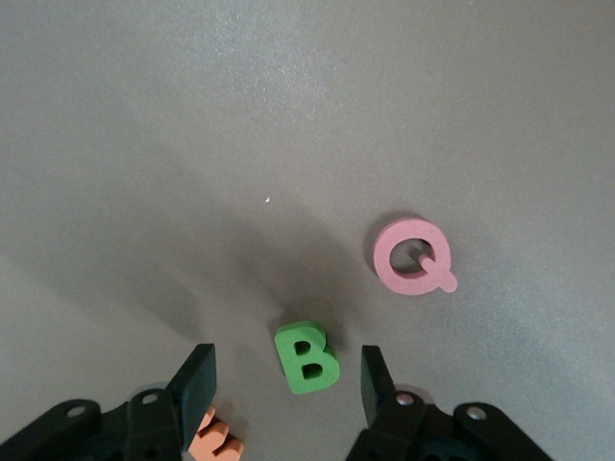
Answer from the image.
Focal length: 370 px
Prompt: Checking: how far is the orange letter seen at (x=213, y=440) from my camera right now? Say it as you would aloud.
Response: Eighteen centimetres

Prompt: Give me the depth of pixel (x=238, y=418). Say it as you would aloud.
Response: Eighteen centimetres

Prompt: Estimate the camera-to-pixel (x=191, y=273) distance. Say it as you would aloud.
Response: Seventeen centimetres

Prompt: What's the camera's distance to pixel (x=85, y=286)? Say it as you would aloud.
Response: Eighteen centimetres

